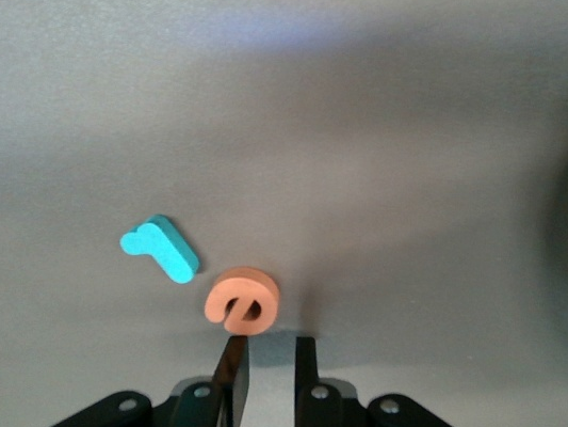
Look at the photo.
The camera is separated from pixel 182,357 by 17.2 cm.
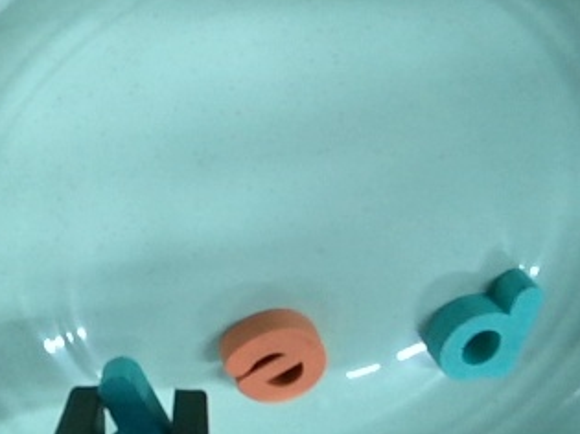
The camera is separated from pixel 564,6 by 15.5 cm.
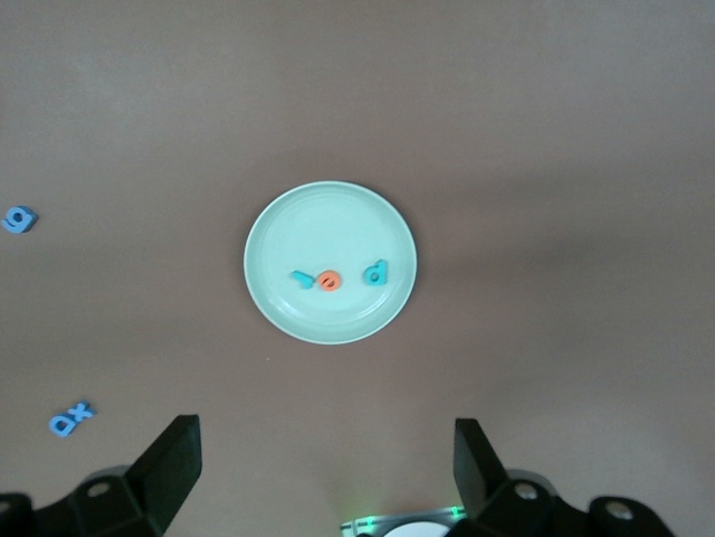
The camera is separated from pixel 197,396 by 58.3 cm.
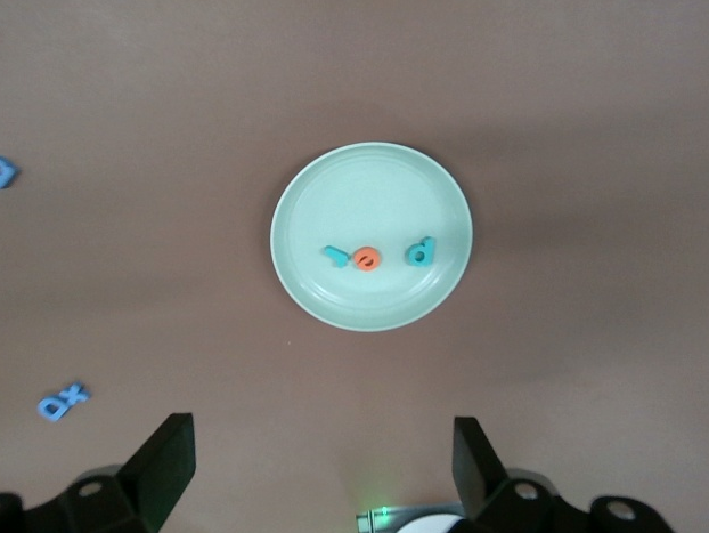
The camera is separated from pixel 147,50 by 37.9 cm.
